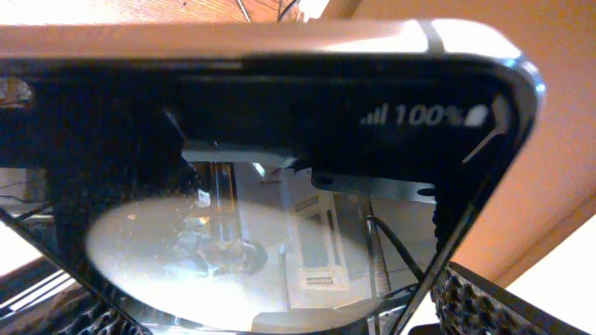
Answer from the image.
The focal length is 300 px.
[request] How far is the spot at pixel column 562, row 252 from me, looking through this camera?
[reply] 81.3 centimeters
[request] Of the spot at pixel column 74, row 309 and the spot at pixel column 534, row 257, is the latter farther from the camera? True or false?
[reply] true
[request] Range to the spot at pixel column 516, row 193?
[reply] 79.4 centimeters
